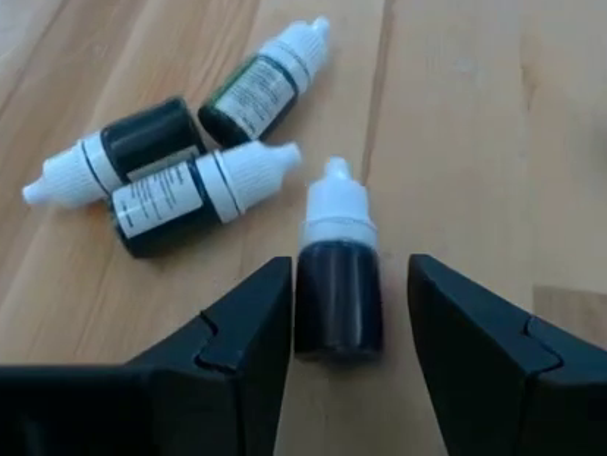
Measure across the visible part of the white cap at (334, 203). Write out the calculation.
Actual size ≈ 1.4 cm
Edge pixels: (307, 203), (367, 203)
Size in the image = 367 - 307 = 60 px
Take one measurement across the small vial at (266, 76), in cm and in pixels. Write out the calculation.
Actual size ≈ 1.7 cm
Edge pixels: (248, 59), (294, 102)
Size in the image = sqrt((294 - 248)^2 + (102 - 59)^2) = 63 px
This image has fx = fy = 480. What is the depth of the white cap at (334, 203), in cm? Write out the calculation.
Distance from the camera = focal length * actual size / size in the image = 480 * 1.4 / 60 = 11.2 cm
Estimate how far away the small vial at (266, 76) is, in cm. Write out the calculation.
Distance from the camera = focal length * actual size / size in the image = 480 * 1.7 / 63 = 13.0 cm
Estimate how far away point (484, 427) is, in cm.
6.9
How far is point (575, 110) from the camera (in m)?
0.133
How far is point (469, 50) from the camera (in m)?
0.148
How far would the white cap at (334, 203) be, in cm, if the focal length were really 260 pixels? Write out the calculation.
Distance from the camera = focal length * actual size / size in the image = 260 * 1.4 / 60 = 6.1 cm
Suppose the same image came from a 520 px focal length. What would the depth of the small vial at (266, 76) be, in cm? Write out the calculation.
Distance from the camera = focal length * actual size / size in the image = 520 * 1.7 / 63 = 14.0 cm
